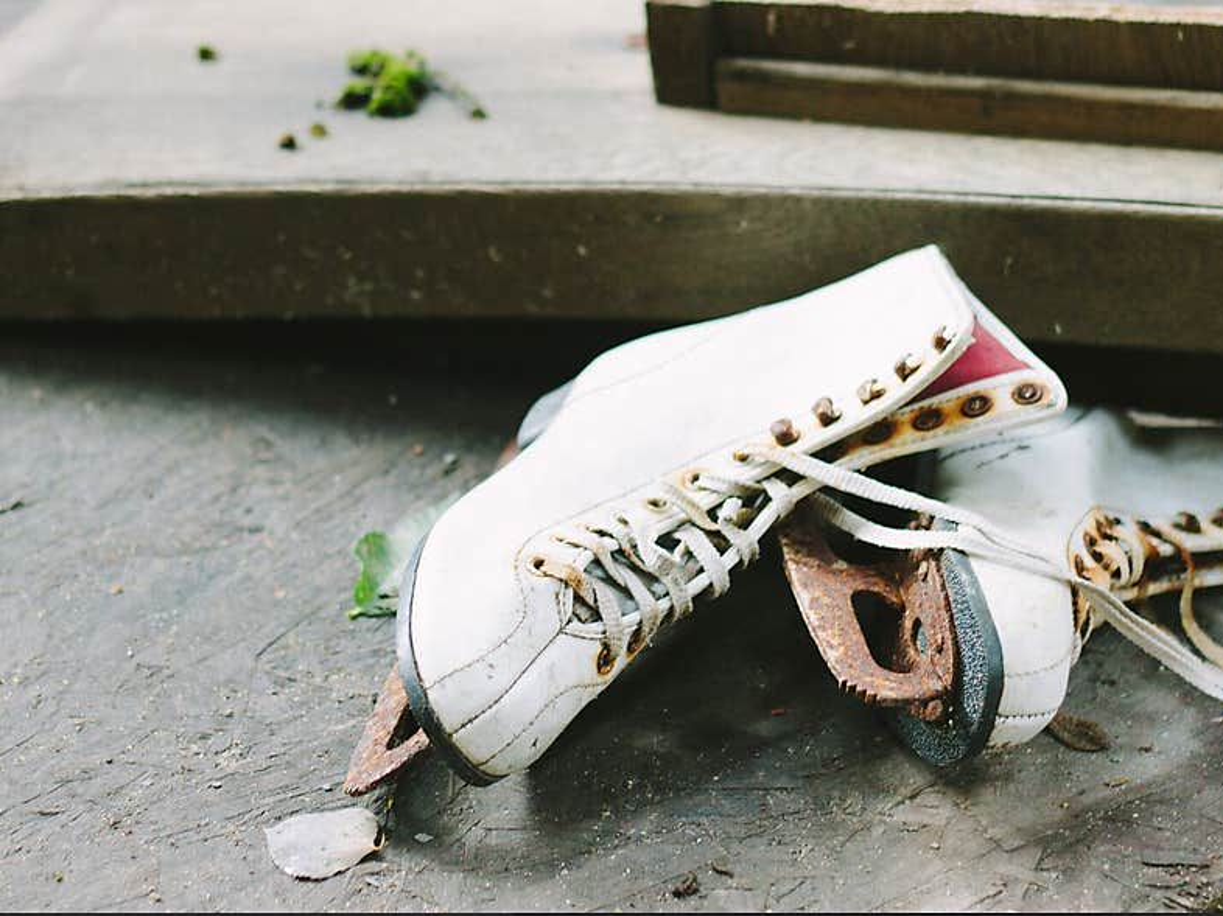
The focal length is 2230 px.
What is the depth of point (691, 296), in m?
1.018
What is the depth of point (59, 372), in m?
1.095
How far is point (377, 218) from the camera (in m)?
1.017
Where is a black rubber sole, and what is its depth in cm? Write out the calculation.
Position in the image: (417, 686)
Opposite edges: (405, 568), (467, 783)
Apparent size = √((467 − 405)² + (783 − 568)²) = 224 px
True size ≈ 8.1 cm
Depth = focal length × true size ÷ apparent size = 2230 × 8.1 ÷ 224 = 80.6 cm
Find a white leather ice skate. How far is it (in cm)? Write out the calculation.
Position in the image: (682, 490)
Opposite edges: (406, 681), (967, 294)
Apparent size = √((967 − 406)² + (681 − 294)²) = 682 px
True size ≈ 26.6 cm
Depth = focal length × true size ÷ apparent size = 2230 × 26.6 ÷ 682 = 87.0 cm
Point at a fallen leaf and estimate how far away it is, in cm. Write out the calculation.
Position in the image: (324, 842)
Opposite edges: (268, 851), (378, 831)
Apparent size = √((378 − 268)² + (851 − 831)²) = 112 px
True size ≈ 4.2 cm
Depth = focal length × true size ÷ apparent size = 2230 × 4.2 ÷ 112 = 83.6 cm
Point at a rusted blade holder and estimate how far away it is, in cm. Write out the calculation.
Position in the image: (872, 641)
Opposite edges: (788, 521), (951, 703)
Apparent size = √((951 − 788)² + (703 − 521)²) = 244 px
True size ≈ 9.4 cm
Depth = focal length × true size ÷ apparent size = 2230 × 9.4 ÷ 244 = 85.9 cm
